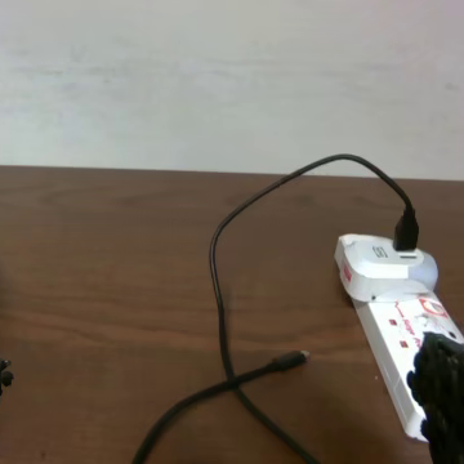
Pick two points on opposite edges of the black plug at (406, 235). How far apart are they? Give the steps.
Physical size: about 3.3 cm
Opposite edges: (406, 209), (406, 250)
Apparent size = 250 - 209 = 41 px
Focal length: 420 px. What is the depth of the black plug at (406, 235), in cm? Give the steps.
Depth = focal length * physical size / apparent size = 420 * 3.3 / 41 = 33.8 cm
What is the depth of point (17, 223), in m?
0.483
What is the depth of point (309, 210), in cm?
50.6
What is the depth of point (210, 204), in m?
0.524
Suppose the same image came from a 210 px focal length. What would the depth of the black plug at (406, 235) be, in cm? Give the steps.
Depth = focal length * physical size / apparent size = 210 * 3.3 / 41 = 16.9 cm
